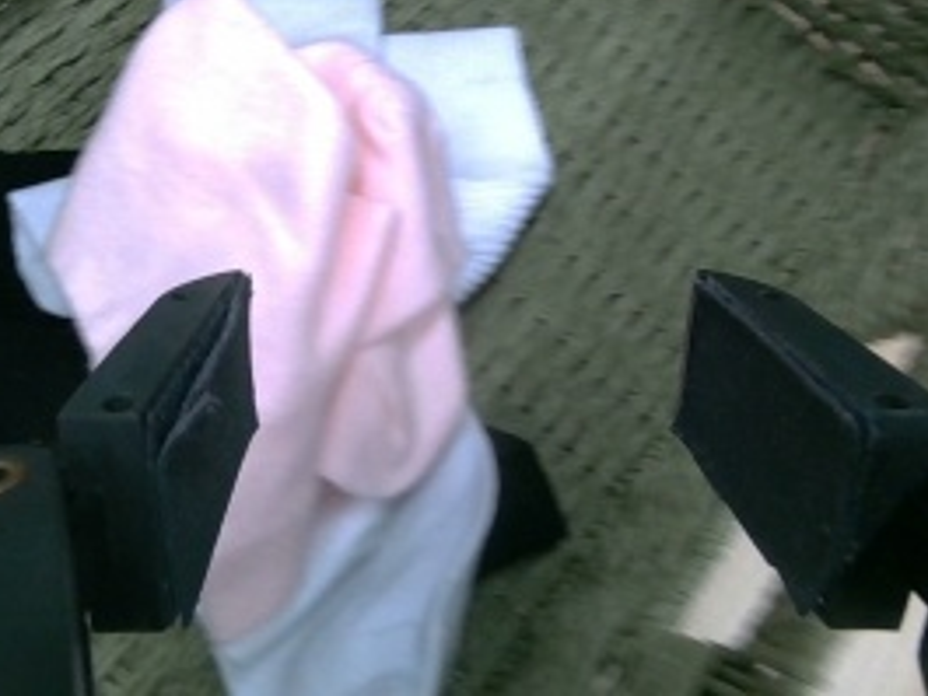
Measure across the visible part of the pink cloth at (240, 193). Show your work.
True span: about 12.1 cm
Edges: (164, 14), (369, 493)
Span in the image = sqrt((369 - 164)^2 + (493 - 14)^2) = 521 px
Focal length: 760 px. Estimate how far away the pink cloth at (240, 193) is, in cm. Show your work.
Depth = focal length * true span / span in the image = 760 * 12.1 / 521 = 17.7 cm
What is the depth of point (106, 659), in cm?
19.0
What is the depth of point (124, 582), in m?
0.071
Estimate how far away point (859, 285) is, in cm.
19.3
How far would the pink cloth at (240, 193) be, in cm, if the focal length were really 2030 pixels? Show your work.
Depth = focal length * true span / span in the image = 2030 * 12.1 / 521 = 47.1 cm
